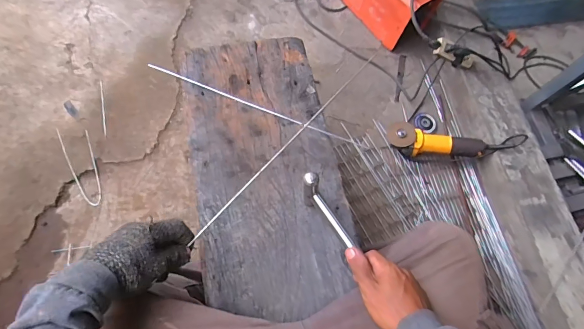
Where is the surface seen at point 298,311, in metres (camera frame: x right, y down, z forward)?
(0.009, 0.218, 0.525)

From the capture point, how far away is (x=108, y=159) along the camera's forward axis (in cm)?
102.5

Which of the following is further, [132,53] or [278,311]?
[132,53]

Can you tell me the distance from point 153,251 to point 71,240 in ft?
2.163

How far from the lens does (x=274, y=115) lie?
2.128 ft

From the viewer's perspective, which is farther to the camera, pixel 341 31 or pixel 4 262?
pixel 341 31

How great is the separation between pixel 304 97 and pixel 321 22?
2.358 feet

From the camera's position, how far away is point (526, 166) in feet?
3.265

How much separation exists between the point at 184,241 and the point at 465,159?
0.930m

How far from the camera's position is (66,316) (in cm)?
31.8

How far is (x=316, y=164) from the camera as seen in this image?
615 millimetres

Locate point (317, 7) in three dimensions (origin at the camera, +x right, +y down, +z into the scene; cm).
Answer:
(9.2, -57.0, 128.5)

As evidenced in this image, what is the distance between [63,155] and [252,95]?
0.690 meters

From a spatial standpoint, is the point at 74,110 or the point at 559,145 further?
the point at 559,145

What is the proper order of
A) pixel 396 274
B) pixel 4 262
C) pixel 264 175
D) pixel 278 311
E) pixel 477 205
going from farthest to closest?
pixel 477 205, pixel 4 262, pixel 264 175, pixel 278 311, pixel 396 274

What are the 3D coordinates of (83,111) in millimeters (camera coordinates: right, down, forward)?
(-634, -161, 1074)

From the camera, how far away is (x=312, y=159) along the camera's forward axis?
0.617 metres

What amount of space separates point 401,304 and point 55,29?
134.5 cm

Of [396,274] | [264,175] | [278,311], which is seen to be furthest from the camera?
[264,175]

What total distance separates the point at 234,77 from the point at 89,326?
47.3cm

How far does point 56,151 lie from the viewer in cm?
101.8

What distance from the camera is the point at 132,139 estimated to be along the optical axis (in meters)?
1.049

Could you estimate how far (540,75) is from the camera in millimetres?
1568
